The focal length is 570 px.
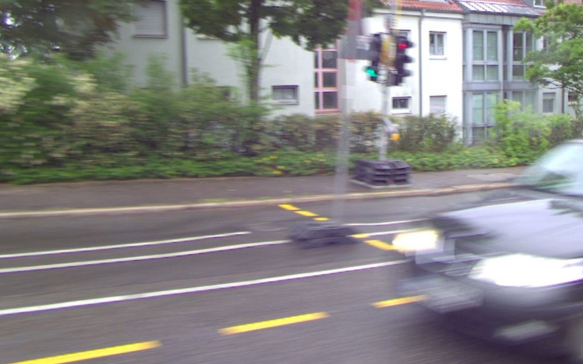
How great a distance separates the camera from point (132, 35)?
18231 mm

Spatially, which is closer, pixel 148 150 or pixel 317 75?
pixel 148 150

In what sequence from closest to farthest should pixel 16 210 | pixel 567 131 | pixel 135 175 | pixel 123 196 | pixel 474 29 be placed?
pixel 16 210 < pixel 123 196 < pixel 135 175 < pixel 567 131 < pixel 474 29

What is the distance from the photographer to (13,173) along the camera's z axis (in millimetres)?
10237

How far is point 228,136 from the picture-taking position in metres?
11.8

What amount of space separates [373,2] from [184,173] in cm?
607

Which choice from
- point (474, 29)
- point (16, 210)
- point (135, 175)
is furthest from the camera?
point (474, 29)

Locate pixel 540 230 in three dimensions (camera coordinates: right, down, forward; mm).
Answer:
(1820, 348, 4022)

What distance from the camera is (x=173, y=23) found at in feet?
60.9

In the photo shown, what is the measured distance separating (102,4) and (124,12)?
401 millimetres

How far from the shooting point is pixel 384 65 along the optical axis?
1122 cm

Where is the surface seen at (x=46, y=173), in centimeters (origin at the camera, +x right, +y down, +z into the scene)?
(-421, -17, 1050)

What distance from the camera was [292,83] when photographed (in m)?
20.4

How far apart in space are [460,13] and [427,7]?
1.93 metres

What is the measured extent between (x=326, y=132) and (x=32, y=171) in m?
5.91

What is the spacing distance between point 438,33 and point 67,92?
1802cm

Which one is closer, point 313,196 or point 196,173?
point 313,196

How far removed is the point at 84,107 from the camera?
10252 millimetres

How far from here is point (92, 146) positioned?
416 inches

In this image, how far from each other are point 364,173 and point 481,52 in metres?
15.9

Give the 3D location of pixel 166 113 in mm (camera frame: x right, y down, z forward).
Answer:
(-2350, -1269, 11052)

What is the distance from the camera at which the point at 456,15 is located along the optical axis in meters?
23.8

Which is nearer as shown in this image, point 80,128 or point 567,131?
point 80,128
